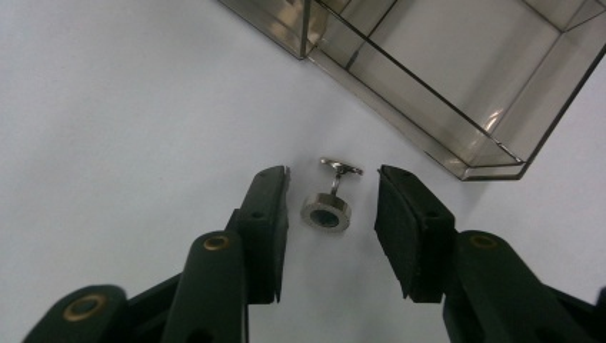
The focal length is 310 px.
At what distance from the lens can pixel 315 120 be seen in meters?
0.123

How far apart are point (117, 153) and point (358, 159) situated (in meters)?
0.093

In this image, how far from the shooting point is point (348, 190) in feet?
0.402

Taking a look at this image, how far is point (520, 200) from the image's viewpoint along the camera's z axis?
12.6 cm

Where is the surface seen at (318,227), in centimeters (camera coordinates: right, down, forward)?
(0.6, 2.2, 11.8)

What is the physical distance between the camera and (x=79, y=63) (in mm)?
119

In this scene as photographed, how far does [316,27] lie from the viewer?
10.3 centimetres

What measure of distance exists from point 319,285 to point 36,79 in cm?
13.5

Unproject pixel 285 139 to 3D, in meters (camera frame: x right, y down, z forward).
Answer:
(-0.006, -0.012, 0.122)

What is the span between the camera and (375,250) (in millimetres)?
122

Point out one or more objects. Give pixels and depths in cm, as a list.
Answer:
- silver cufflink (329,205): 9.4 cm
- smoky drawer box (456,86): 12.7 cm
- white desk (107,107): 11.9 cm

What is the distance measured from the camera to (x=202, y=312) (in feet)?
0.152

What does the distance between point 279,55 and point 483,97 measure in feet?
0.282

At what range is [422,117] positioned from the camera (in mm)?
119

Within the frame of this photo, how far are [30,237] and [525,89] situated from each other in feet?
0.670
